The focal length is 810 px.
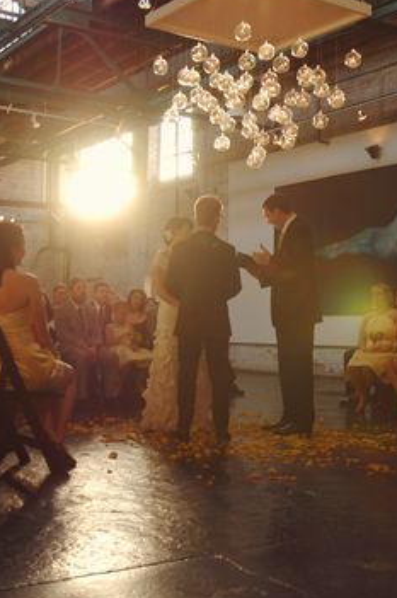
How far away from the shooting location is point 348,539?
131 inches

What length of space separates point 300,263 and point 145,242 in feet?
33.9

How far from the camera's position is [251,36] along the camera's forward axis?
6427mm

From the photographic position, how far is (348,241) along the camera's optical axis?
11.6 m

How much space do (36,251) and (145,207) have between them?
630 centimetres

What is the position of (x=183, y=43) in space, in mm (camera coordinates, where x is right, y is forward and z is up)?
(-209, 10836, 3471)

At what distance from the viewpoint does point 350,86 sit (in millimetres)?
11788

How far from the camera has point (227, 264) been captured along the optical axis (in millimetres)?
5832

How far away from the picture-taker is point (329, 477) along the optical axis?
4.57 m

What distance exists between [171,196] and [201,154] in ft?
4.91

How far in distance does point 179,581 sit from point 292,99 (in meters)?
5.19

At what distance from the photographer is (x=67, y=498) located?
4035 millimetres

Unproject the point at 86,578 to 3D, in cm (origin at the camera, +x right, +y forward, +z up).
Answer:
(-38, 284, -95)

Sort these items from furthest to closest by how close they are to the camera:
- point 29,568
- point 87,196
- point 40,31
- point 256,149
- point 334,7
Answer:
point 87,196
point 40,31
point 256,149
point 334,7
point 29,568

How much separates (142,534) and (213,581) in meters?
0.67

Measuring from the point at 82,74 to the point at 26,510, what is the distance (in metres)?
11.0

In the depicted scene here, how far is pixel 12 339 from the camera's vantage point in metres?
4.47

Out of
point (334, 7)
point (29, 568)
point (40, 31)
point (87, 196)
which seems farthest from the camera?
point (87, 196)

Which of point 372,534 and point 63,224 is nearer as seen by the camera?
point 372,534

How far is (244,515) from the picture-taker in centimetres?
369

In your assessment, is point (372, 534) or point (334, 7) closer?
point (372, 534)

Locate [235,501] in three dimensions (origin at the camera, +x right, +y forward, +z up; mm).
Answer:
(181, 3945, -965)
